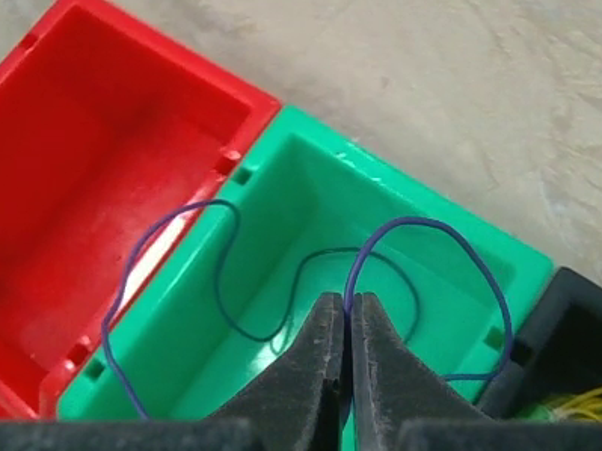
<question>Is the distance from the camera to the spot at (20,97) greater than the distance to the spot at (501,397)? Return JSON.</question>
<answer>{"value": true}</answer>
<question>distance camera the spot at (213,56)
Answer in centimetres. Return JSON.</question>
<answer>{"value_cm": 37.1}</answer>
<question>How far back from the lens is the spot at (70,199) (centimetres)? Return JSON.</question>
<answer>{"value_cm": 35.7}</answer>
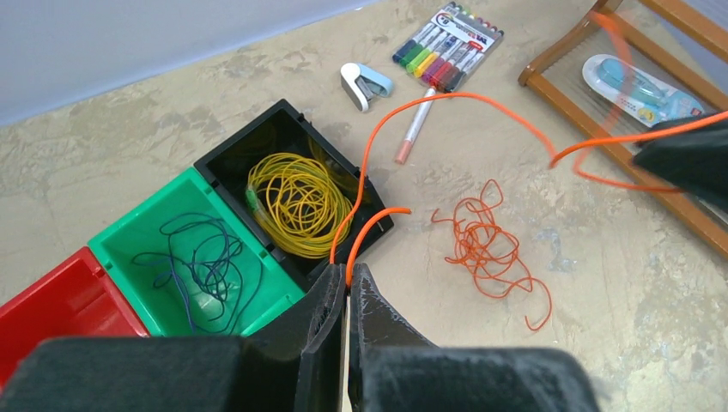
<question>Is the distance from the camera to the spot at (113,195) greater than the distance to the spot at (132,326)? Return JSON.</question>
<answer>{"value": true}</answer>
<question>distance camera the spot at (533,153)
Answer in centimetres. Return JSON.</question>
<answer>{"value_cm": 47.6}</answer>
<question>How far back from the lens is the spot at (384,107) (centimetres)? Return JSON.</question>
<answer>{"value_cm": 49.5}</answer>
